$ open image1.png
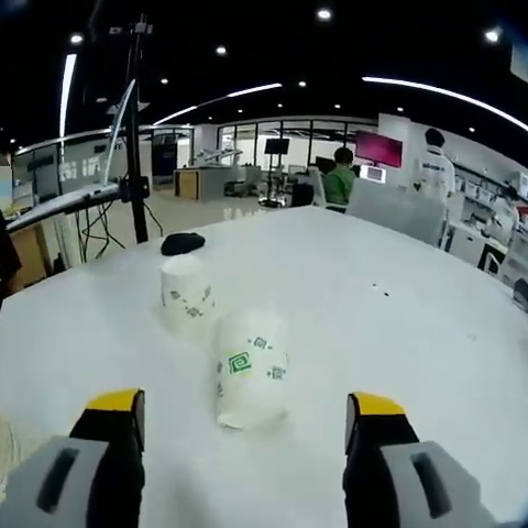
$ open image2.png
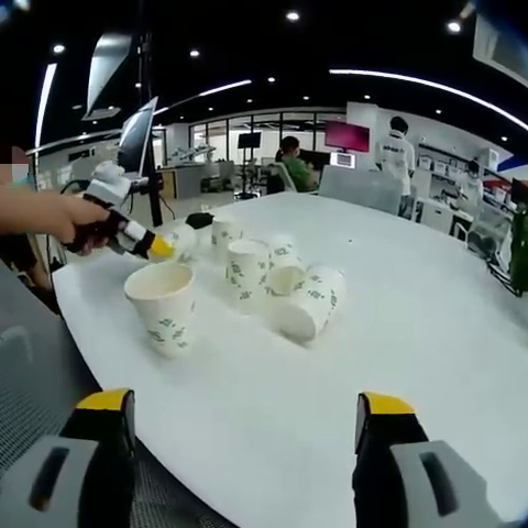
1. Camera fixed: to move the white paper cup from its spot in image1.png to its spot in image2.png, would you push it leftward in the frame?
no
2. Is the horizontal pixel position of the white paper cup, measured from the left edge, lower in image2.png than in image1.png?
no
